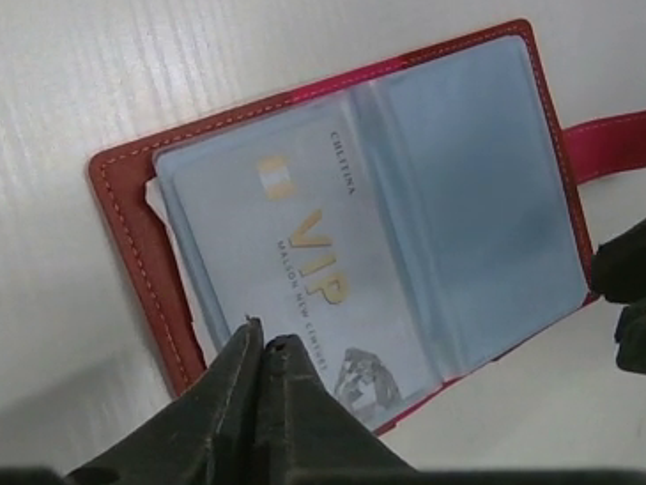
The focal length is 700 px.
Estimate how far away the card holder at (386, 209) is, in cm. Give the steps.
Physical size ~ 9.9 cm
Edges: (377, 65), (475, 368)
Size in the image = sqrt((475 - 377)**2 + (368 - 65)**2) = 318 px
Distance = focal length * physical size / size in the image = 700 * 9.9 / 318 = 21.8 cm
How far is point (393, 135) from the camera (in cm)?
20.3
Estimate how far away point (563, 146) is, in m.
0.243
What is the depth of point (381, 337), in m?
0.203
